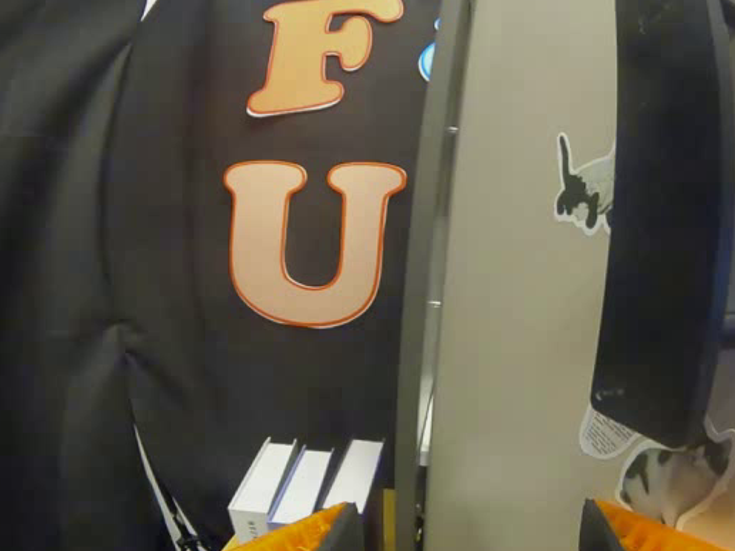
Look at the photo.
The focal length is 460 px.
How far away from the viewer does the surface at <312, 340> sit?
78 cm.
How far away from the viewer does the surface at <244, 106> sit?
78 cm.
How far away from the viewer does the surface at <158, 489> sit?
81 cm.
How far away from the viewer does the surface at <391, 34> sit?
71 cm.
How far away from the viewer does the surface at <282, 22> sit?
76 cm.
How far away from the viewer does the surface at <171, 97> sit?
79 cm.
